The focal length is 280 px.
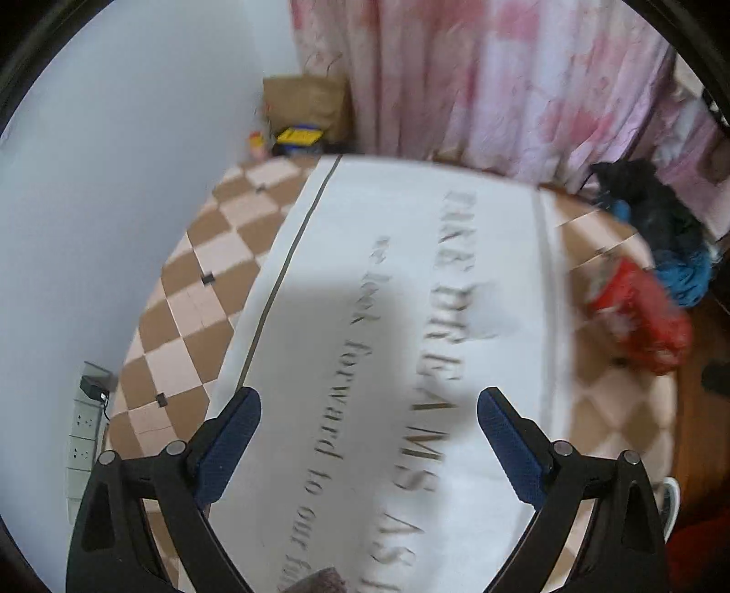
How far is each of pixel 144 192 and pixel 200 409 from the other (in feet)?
1.910

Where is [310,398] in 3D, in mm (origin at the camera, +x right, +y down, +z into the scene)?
(-39, 61, 180)

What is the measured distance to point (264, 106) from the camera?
744mm

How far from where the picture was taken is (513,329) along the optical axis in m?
0.189

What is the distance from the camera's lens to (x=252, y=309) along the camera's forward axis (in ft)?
0.694

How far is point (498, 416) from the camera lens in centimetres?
8.8

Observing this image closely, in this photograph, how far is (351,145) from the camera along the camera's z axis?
86.3cm

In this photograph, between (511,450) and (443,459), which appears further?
(443,459)

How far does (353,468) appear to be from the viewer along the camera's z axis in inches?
6.25

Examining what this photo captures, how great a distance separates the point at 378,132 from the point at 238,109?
1.508 ft

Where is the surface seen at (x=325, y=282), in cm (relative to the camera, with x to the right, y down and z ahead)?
(-3.3, -2.1, 21.7)

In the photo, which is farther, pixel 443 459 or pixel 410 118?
pixel 410 118

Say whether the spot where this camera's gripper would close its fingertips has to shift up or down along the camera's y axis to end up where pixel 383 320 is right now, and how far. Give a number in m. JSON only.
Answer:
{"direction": "up", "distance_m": 0.026}

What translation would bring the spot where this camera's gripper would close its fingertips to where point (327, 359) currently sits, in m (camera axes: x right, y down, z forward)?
(-0.027, 0.000, 0.060)

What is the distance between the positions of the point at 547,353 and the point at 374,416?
13.7 centimetres

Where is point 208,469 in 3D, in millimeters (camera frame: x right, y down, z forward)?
(-46, 46, 61)

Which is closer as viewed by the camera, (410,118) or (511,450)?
(511,450)

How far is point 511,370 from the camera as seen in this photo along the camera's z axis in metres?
0.177

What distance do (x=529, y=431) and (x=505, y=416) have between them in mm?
12

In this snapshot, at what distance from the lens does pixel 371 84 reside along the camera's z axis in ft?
1.701

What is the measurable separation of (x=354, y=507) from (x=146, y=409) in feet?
0.635

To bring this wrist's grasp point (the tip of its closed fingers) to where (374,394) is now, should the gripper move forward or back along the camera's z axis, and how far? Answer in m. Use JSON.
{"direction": "forward", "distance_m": 0.048}

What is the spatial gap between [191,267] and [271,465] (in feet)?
0.649

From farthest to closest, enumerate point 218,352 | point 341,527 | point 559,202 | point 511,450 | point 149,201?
point 149,201 > point 559,202 > point 218,352 > point 341,527 > point 511,450

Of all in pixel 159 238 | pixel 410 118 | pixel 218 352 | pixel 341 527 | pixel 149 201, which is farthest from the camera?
pixel 410 118

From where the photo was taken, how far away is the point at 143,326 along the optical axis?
0.695 ft

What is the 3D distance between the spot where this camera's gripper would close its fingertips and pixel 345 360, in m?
0.061
